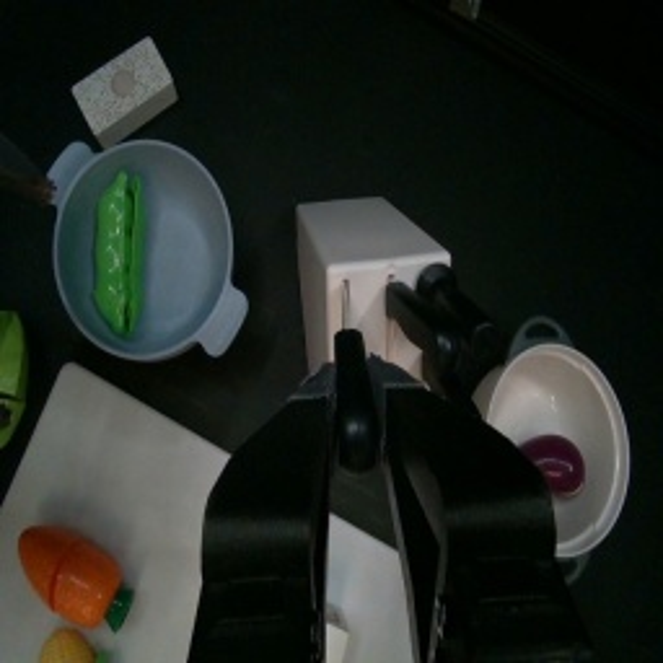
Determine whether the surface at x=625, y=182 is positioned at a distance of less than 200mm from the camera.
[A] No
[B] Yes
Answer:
A
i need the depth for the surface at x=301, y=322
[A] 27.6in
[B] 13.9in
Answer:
B
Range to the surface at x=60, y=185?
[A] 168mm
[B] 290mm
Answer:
B
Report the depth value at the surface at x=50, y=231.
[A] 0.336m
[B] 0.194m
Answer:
A
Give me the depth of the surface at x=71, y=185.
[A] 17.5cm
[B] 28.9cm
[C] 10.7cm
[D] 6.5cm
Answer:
B
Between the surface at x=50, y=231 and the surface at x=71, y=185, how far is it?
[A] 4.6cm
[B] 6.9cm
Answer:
B
